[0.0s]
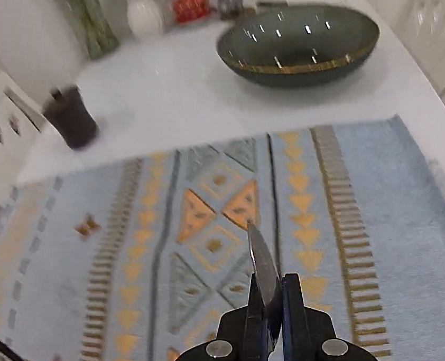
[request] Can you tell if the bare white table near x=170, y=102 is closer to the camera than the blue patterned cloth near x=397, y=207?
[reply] No.
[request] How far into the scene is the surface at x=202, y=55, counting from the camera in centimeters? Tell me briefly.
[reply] Maybe 67.1 cm.
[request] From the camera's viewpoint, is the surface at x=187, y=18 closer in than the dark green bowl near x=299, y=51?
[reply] No.
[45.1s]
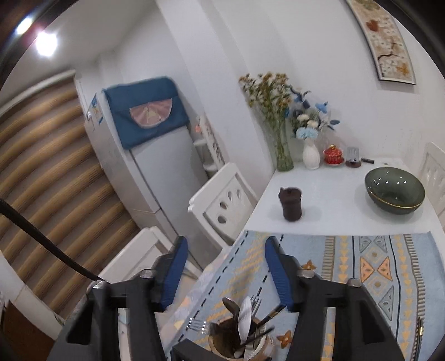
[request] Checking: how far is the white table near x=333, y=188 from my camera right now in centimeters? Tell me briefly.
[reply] About 60.1 cm from the camera.
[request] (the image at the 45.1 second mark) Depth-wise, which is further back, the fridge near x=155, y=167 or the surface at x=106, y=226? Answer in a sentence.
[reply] The surface at x=106, y=226, it's more distant.
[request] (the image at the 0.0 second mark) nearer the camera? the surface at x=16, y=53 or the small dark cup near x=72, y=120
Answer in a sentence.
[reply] The small dark cup near x=72, y=120 is in front.
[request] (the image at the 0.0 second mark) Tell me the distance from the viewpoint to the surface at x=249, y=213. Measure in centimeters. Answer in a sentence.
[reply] The camera is 36.4 cm from the surface at x=249, y=213.
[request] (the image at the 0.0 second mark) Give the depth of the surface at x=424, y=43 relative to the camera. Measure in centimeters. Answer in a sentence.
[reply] The depth is 55.5 cm.
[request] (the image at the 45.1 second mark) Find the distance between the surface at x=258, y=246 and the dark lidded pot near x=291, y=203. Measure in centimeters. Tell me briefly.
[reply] Best guess: 17.0 cm.
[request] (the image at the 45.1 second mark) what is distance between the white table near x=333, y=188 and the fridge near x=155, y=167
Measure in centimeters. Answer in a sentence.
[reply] That's roughly 93.2 cm.
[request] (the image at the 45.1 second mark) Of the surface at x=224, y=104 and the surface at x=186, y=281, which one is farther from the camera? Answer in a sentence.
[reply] That would be the surface at x=224, y=104.
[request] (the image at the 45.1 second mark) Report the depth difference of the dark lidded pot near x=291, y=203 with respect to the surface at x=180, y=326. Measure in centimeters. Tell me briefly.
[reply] Around 17.9 cm deeper.
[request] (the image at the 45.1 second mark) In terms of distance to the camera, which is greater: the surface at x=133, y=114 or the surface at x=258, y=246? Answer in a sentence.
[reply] The surface at x=133, y=114 lies farther out.
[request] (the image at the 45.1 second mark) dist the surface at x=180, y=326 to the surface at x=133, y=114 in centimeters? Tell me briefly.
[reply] approx 97.3 cm
